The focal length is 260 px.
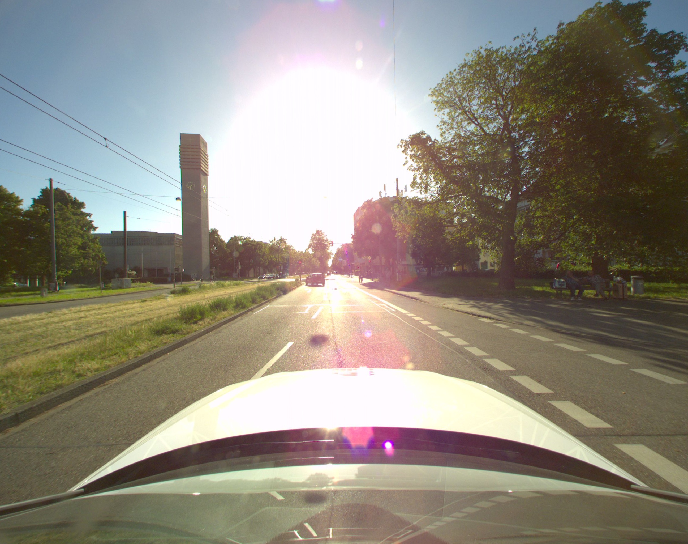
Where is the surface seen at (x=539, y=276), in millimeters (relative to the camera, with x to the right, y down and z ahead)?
(20680, 695, 27936)

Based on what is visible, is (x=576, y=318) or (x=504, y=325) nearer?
(x=504, y=325)

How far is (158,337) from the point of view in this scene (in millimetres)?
5500

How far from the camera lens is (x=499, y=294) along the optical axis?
12.7 metres

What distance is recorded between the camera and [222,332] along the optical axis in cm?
652

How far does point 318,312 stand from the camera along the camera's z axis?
9494 millimetres

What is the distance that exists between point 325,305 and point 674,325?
10.7 m

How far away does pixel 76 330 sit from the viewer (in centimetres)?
656

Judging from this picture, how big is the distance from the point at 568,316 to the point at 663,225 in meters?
7.40

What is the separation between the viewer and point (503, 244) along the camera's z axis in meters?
14.2

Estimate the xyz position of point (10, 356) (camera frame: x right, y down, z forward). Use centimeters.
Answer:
(-588, 148, 448)

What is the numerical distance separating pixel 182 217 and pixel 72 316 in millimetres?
71942

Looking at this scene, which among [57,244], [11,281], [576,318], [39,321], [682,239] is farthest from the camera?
[11,281]

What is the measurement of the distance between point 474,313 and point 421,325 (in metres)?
3.00

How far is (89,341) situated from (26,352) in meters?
0.83

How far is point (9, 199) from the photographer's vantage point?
40.7 m

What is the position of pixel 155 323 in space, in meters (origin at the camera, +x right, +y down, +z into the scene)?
(-5.08, 1.36, 6.77)

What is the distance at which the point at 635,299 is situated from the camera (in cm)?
994

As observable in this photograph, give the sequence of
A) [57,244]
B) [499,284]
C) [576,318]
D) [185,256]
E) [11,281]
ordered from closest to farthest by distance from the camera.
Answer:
[576,318] → [499,284] → [57,244] → [11,281] → [185,256]

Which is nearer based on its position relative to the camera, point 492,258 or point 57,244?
point 492,258

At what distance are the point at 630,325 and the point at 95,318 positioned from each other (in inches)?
623

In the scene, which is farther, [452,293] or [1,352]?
[452,293]

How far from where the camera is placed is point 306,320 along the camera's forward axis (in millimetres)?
7977
